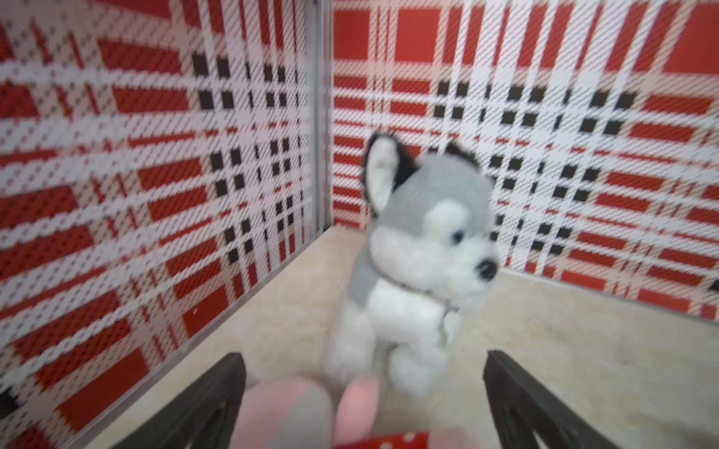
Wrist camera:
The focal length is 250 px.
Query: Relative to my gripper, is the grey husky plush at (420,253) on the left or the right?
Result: Right
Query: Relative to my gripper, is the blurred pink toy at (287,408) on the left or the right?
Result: Left
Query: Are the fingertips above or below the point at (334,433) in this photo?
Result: Above
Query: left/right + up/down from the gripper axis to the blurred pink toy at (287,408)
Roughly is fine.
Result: Left 0.05 m and down 0.09 m
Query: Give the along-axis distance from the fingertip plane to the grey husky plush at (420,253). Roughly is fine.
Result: 0.09 m
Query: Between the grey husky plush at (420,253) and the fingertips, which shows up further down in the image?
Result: The fingertips
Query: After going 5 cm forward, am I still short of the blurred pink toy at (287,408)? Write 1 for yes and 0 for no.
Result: 0
